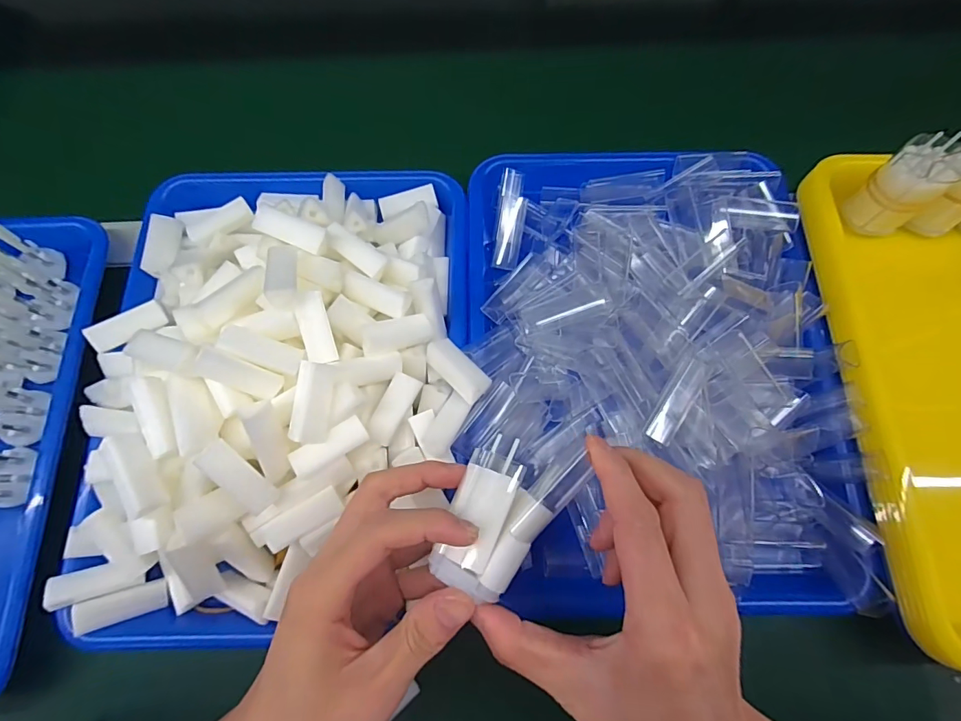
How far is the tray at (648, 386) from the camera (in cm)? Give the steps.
Endpoints: (611, 154), (611, 616)
True size ≈ 31.3 cm
Size in pixels = 616 - 154 = 462 px
Focal length ≈ 460 px
Distance = focal length × true size / size in pixels = 460 × 31.3 / 462 = 31.2 cm
